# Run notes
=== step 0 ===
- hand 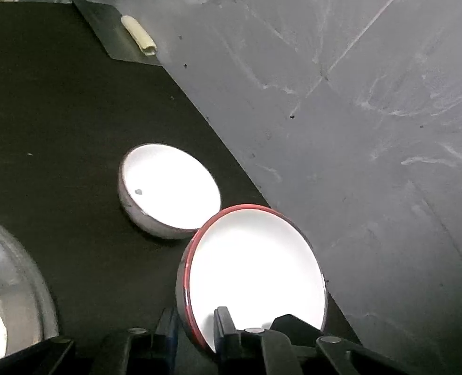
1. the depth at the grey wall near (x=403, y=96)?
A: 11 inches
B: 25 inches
A: 11 inches
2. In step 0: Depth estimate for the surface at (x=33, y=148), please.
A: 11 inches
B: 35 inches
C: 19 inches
A: 11 inches
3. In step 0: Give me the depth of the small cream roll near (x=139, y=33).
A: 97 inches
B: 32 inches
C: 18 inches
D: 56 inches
C: 18 inches
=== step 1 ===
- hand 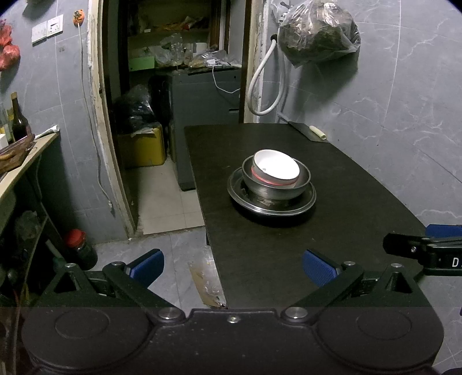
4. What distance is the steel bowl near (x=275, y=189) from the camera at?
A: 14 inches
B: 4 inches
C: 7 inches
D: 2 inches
A: 14 inches
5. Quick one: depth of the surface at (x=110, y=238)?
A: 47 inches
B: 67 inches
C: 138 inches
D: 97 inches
A: 47 inches
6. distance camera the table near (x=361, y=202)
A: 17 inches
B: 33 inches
A: 17 inches
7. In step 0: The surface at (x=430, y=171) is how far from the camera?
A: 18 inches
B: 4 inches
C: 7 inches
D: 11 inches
D: 11 inches
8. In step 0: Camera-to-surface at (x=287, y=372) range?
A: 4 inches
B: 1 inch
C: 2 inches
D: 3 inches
D: 3 inches
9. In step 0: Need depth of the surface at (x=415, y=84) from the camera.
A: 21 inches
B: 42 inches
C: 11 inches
C: 11 inches
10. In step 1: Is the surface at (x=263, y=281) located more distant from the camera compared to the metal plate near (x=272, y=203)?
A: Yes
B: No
B: No
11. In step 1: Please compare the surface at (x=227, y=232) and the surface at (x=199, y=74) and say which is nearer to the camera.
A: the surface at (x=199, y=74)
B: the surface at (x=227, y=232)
B: the surface at (x=227, y=232)
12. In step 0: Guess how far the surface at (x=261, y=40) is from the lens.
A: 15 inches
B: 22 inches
A: 15 inches
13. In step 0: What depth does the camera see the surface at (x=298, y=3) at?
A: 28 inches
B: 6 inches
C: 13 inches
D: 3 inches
C: 13 inches
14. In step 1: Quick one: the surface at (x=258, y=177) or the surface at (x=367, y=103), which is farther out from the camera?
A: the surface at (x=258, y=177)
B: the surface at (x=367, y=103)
B: the surface at (x=367, y=103)
